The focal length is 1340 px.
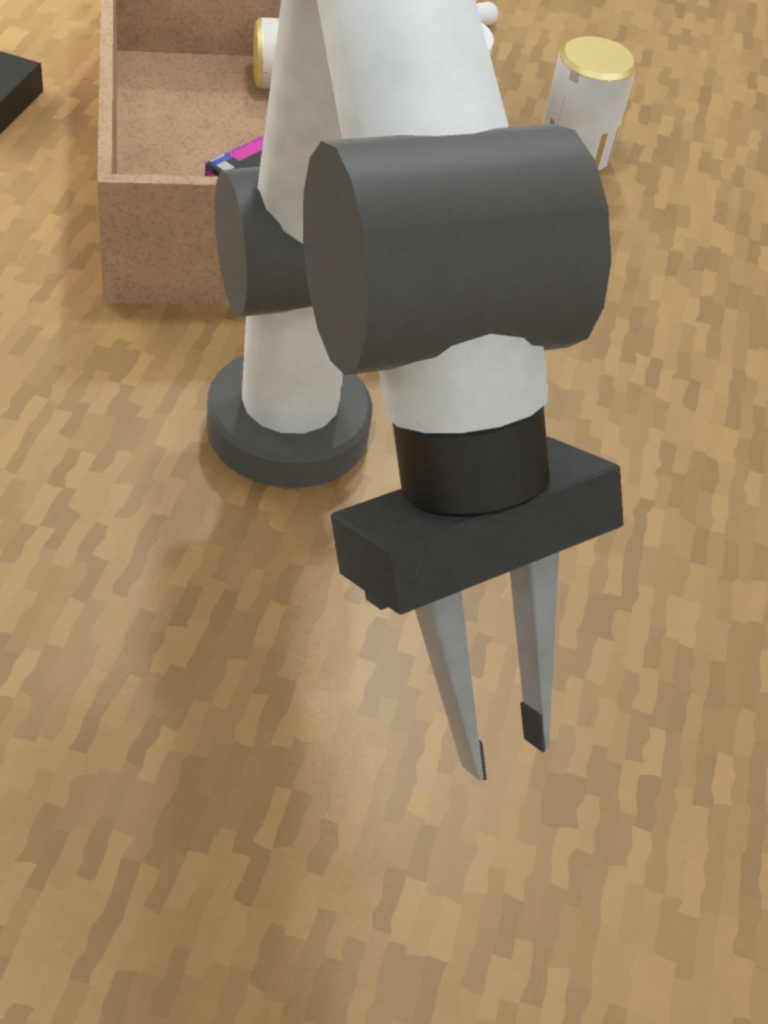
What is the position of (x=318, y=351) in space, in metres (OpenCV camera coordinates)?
(-0.046, -0.112, 0.932)

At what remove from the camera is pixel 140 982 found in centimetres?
74.3

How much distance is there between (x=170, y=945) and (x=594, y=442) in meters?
0.52

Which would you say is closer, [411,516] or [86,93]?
[411,516]

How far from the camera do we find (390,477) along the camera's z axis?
101.8 cm

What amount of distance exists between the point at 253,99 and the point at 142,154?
0.15 meters

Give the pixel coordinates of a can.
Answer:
(591, 92)

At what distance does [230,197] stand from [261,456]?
198 mm

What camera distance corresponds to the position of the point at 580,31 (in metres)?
1.51

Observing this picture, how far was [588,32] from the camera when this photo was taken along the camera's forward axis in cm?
150.6

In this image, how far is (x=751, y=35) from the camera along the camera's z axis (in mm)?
1547

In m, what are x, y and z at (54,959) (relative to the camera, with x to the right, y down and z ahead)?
(-0.184, 0.250, 0.746)

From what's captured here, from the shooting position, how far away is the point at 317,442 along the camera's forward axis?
985mm

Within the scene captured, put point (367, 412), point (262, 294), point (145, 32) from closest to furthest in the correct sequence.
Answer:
point (262, 294)
point (367, 412)
point (145, 32)

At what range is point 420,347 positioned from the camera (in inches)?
21.39

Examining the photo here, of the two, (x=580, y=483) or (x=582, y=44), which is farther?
(x=582, y=44)

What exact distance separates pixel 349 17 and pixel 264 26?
0.75m

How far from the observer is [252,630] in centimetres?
90.9
